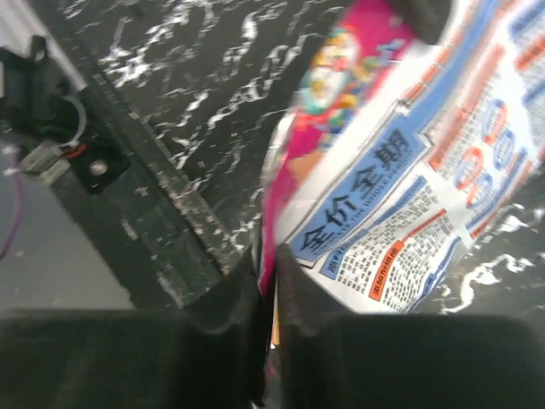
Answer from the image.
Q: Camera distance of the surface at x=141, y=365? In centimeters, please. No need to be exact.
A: 3 cm.
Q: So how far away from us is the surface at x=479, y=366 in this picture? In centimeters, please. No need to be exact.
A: 3 cm.
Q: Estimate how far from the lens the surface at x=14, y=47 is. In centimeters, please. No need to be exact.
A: 49 cm.
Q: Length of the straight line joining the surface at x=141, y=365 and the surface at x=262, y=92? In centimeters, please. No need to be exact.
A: 42 cm.
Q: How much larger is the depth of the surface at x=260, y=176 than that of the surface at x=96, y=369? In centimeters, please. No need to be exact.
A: 39 cm.
